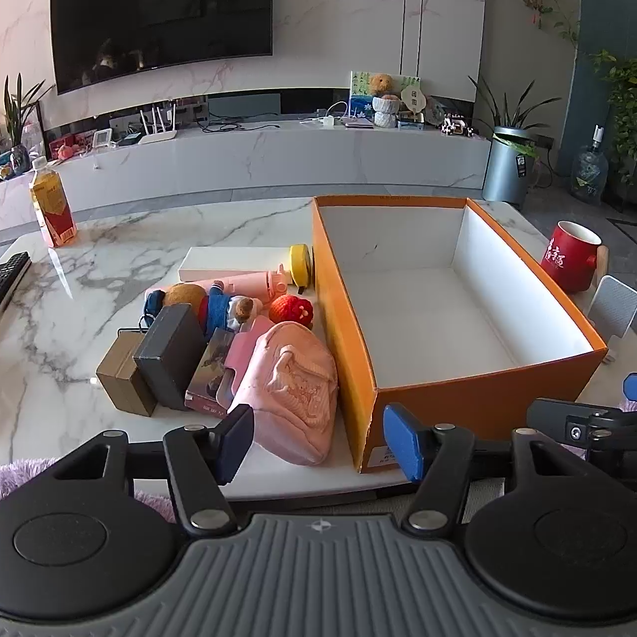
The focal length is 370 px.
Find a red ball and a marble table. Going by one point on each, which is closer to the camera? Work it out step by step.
Red ball: pixel (292, 309), depth ≈ 38.3 cm
Marble table: pixel (71, 309), depth ≈ 44.5 cm
Compare the depths: 38.3 < 44.5
Closer to the camera: red ball
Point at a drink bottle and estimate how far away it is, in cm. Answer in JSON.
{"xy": [52, 202], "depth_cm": 53.1}
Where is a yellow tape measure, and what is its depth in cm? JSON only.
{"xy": [301, 262], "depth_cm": 45.5}
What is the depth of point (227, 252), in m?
0.49
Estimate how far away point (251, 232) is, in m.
0.60
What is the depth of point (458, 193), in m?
1.86
